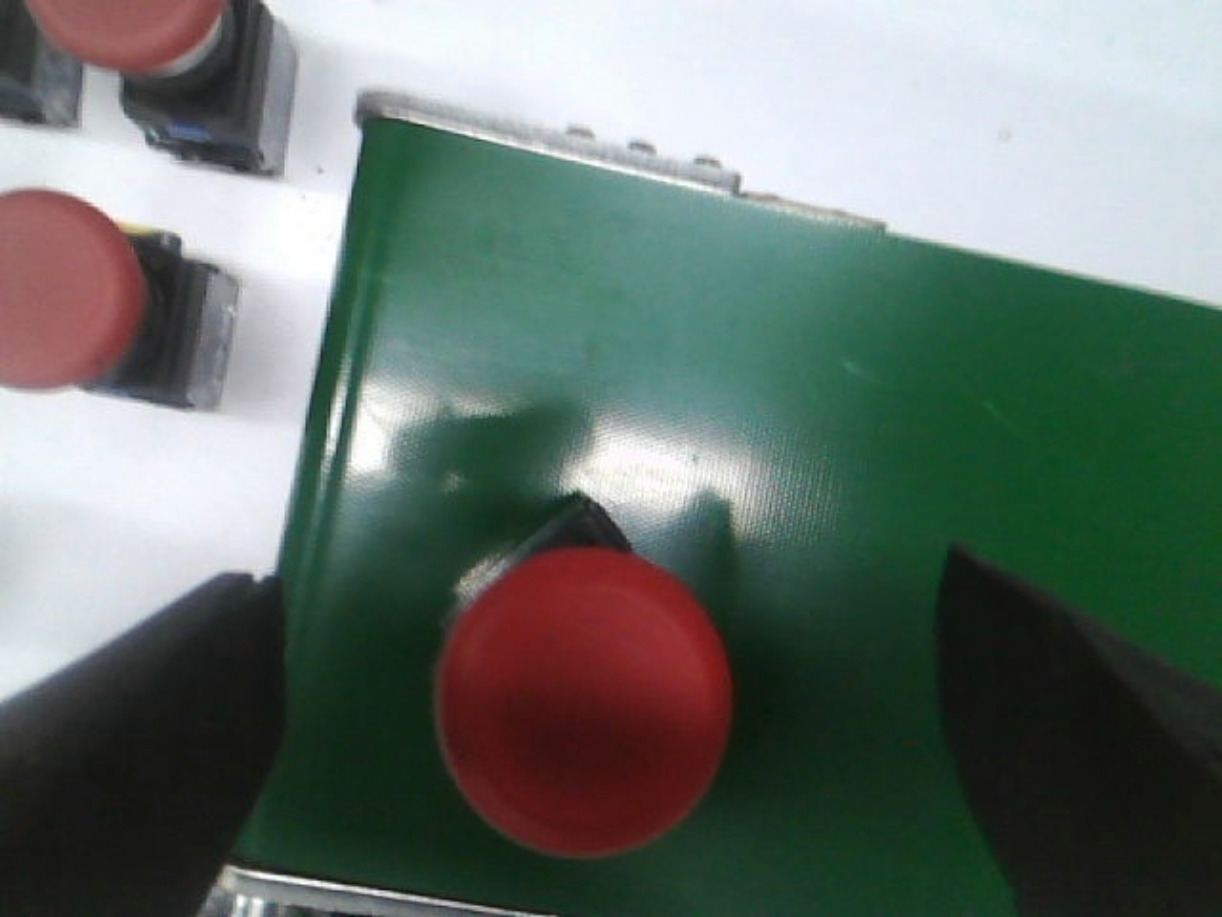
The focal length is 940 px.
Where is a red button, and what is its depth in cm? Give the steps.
Pixel: (583, 677)
Edges: (584, 549), (584, 854)
Span in the image = 854 - 549 = 305 px
True span ≈ 3.7 cm
Depth = focal length · true span / span in the image = 940 · 3.7 / 305 = 11.4 cm
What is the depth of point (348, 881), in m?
0.189
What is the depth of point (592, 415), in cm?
19.5
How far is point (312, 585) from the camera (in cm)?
19.0
